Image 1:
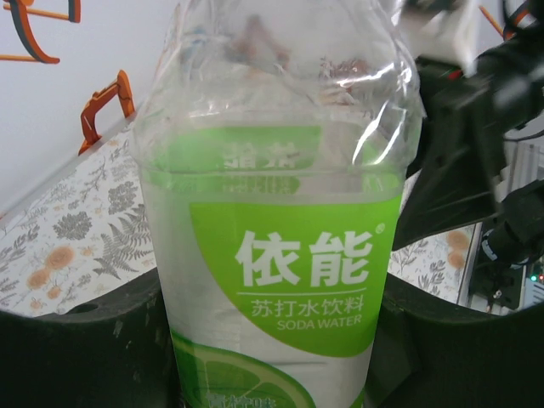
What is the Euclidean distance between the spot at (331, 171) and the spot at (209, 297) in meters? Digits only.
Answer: 0.036
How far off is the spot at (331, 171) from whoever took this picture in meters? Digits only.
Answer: 0.061
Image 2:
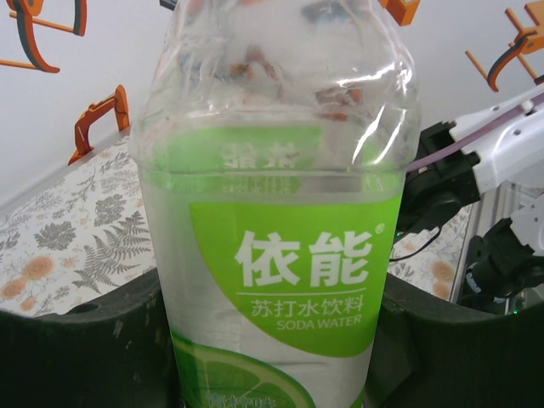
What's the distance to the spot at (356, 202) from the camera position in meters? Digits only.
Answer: 0.061
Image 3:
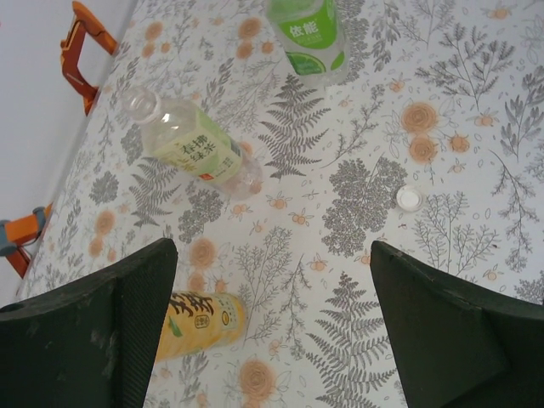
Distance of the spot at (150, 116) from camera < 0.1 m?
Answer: no
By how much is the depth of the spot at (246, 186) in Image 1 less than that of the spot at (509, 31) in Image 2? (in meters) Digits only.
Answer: 0.522
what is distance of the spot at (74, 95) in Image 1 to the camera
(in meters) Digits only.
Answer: 0.622
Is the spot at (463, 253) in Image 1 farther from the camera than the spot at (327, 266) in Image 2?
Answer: yes
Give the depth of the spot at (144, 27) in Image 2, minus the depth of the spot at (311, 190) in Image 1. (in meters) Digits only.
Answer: 0.628
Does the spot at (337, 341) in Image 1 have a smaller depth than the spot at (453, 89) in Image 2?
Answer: yes
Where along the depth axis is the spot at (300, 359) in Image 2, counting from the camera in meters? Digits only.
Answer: 0.075
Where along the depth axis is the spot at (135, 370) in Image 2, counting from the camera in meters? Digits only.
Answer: 0.070
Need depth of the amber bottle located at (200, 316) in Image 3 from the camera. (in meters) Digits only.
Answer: 0.313
